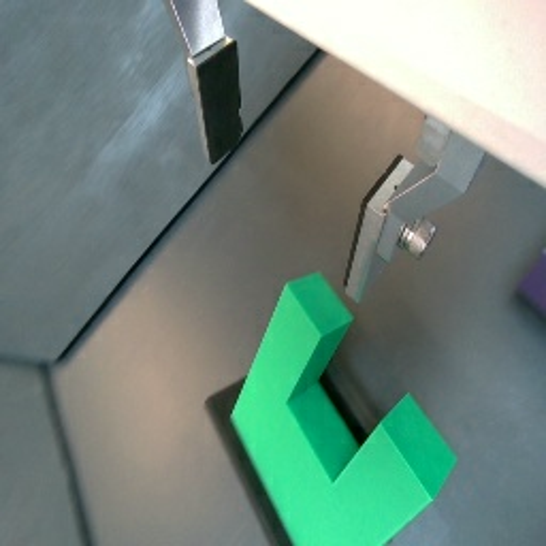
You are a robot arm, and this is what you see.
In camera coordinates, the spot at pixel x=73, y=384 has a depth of 33.4cm.
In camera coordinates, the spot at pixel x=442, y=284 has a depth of 24.4cm.
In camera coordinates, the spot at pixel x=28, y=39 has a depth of 28.8cm.
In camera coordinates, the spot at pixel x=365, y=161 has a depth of 29.1cm.
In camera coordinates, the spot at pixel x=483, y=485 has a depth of 20.7cm.
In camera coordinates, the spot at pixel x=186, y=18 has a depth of 12.1cm.
